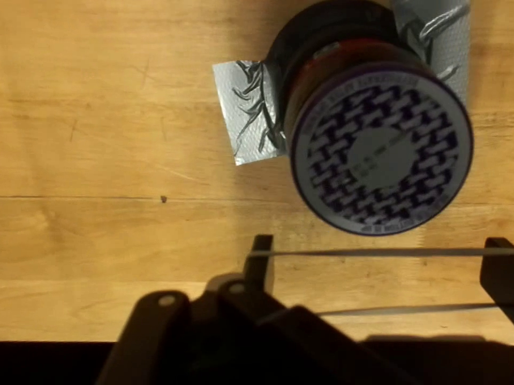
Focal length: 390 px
Operator: Does the lid stretch wider than 5 centimeters? Reply YES or NO.
Robot: YES
Operator: What depth would a depth sensor at the camera report for the lid? [cm] No need to be exact.
Robot: About 14 centimeters.
